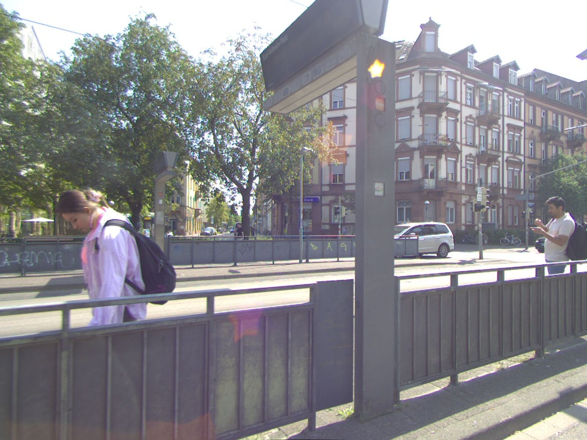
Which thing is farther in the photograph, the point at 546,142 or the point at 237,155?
the point at 546,142

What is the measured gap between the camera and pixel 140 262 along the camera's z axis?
234 cm

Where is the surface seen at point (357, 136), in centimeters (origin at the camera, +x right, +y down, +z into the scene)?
(46, -57, 255)

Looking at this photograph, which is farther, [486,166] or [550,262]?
[486,166]

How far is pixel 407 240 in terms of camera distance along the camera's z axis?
16003 millimetres

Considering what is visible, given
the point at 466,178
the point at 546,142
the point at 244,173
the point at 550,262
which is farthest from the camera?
the point at 546,142

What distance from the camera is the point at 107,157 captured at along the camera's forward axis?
1729cm

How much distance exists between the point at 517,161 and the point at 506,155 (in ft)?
7.04

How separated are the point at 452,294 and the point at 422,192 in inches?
994

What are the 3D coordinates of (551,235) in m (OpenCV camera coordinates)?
(3.70, 0.21, 5.04)

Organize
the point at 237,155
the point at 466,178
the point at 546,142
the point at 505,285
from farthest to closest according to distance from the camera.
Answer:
1. the point at 546,142
2. the point at 466,178
3. the point at 237,155
4. the point at 505,285

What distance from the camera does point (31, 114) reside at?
16601 mm

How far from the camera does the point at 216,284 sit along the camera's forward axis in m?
8.89

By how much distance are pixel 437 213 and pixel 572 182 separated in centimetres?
1426

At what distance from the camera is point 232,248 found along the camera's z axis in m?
12.3

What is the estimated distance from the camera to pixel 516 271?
1159 centimetres

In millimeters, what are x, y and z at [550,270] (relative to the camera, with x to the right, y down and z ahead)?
(3707, 706, 5088)

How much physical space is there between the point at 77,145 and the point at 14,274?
1064 cm

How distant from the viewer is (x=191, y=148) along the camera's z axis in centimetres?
1916

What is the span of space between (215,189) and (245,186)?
6.14 ft

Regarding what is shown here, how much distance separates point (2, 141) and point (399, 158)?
94.1 ft

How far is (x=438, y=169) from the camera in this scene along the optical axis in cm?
3209
